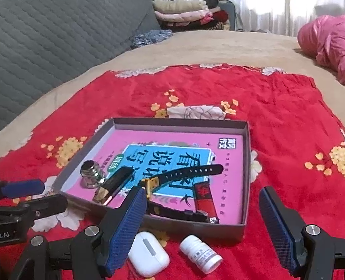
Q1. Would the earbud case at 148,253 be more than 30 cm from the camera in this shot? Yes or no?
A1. No.

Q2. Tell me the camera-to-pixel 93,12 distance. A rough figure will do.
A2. 102 cm.

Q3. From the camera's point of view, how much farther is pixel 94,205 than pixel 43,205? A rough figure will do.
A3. 11 cm.

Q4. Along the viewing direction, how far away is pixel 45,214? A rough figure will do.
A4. 15 cm.

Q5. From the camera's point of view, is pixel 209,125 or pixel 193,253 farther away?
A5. Pixel 209,125.

